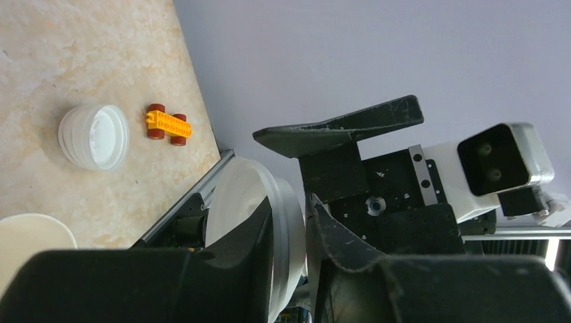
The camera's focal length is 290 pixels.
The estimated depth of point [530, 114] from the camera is 25.4 in.
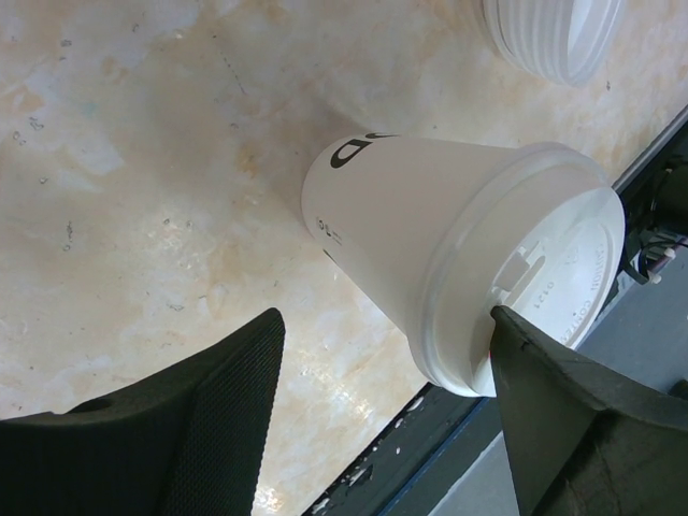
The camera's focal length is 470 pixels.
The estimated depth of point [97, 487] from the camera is 2.3 in.
